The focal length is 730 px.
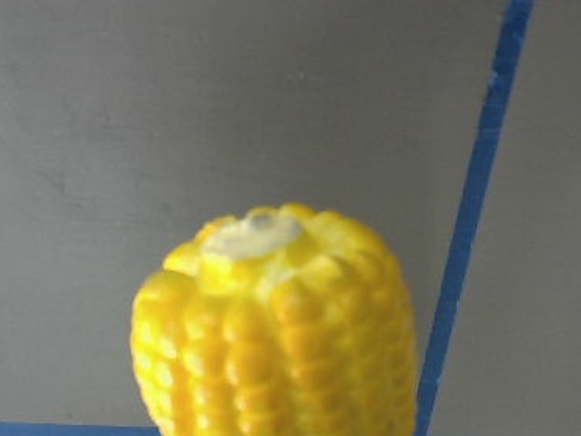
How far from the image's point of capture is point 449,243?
31.5 cm

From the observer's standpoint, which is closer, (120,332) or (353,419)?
(353,419)

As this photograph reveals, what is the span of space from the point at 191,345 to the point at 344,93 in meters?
0.189

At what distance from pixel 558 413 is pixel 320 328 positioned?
28.5cm

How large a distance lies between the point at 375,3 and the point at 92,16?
4.09 inches

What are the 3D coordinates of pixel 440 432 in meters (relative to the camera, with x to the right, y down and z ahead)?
(0.072, 0.103, 0.355)

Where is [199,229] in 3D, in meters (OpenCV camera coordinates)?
(-0.038, 0.005, 0.300)

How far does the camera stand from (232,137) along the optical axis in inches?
11.27

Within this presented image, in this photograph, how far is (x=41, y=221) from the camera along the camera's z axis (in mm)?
291

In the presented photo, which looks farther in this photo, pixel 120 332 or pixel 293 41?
pixel 120 332

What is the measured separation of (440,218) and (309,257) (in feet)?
0.656

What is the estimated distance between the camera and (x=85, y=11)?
10.30 inches

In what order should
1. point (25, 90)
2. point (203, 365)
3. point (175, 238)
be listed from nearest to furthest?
point (203, 365) < point (25, 90) < point (175, 238)

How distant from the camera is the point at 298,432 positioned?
117 mm

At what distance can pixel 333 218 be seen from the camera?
0.129 metres

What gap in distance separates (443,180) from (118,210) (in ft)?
0.436

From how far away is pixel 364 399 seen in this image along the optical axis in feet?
0.393

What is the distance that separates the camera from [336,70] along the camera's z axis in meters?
0.281

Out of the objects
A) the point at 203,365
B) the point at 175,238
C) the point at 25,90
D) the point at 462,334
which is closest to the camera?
the point at 203,365

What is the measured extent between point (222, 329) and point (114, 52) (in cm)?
18.4

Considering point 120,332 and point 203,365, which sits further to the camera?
point 120,332

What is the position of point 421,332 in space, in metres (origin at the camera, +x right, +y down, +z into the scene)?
(0.058, 0.052, 0.331)

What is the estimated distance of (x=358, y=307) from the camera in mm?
115
